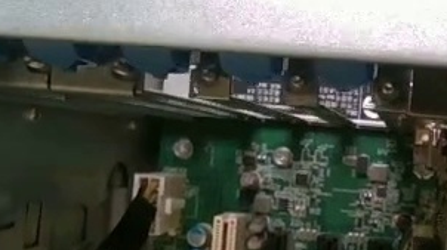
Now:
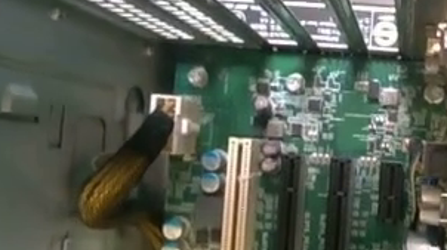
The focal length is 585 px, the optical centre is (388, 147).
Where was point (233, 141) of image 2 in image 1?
[218, 220]
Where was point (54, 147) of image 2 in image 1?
[30, 246]
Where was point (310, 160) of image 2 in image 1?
[297, 235]
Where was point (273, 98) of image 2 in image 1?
[260, 171]
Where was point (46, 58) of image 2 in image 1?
[21, 160]
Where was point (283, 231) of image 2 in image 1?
out of view
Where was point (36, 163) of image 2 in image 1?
out of view
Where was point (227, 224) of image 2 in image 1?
out of view
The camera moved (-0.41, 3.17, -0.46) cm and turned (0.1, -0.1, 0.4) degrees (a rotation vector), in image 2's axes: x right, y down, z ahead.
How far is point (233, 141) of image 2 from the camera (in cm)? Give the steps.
Same point in image 1: (218, 220)
Lens distortion: small
Corrected for the turn = (218, 220) rotated by (-0.1, 0.1, -0.4) degrees = (220, 222)
Disparity in y = 222 - 141 = 81 px
Pixels from centre = 222 - 147 = 75 px
Depth = (focal length * move down - pixels from centre * move ahead) / disparity = (585 * 3.17 - 75 * (-0.46)) / 81 = (1854.45 - (-34.5)) / 81 = 1888.95 / 81 = 23.3 cm
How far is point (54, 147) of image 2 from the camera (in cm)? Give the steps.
Same point in image 1: (30, 246)
Lens distortion: small
Corrected for the turn = (30, 246) rotated by (-0.1, 0.1, -0.4) degrees = (32, 249)
Disparity in y = 249 - 147 = 102 px
Pixels from centre = 249 - 147 = 102 px
Depth = (focal length * move down - pixels from centre * move ahead) / disparity = (585 * 3.17 - 102 * (-0.46)) / 102 = (1854.45 - (-46.92)) / 102 = 1901.37 / 102 = 18.6 cm
